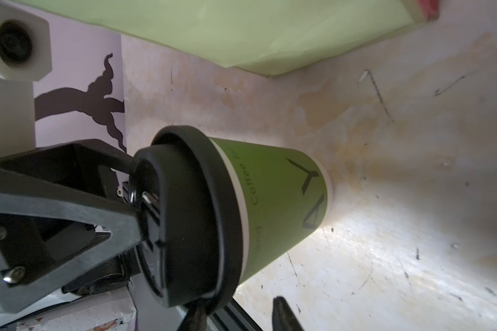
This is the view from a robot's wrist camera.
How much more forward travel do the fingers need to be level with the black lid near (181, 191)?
Estimated 0.4 inches.
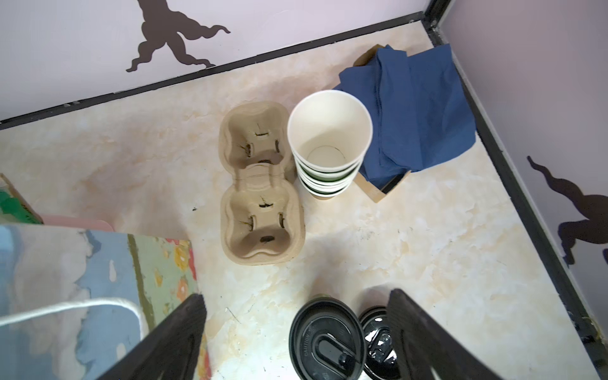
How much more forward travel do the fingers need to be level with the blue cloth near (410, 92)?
Estimated 13.2 inches.
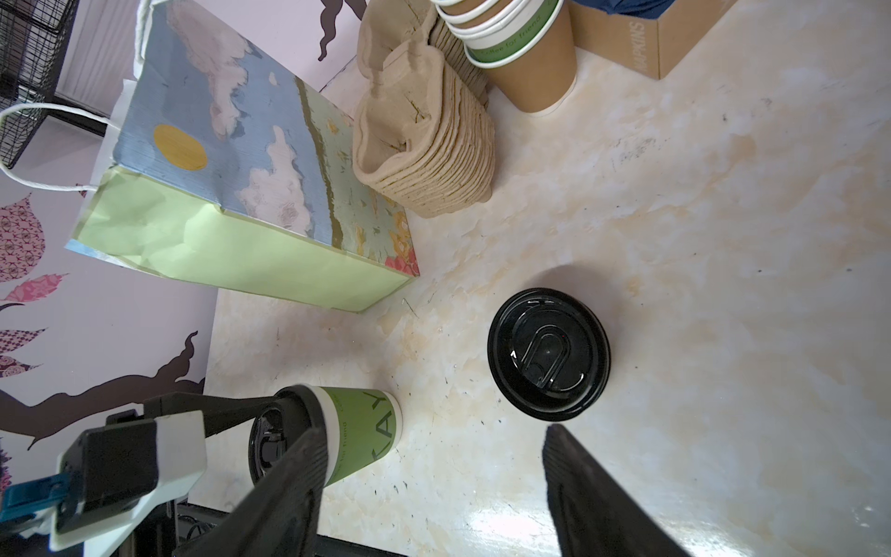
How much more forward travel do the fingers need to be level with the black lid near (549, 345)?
Estimated 5.2 inches.
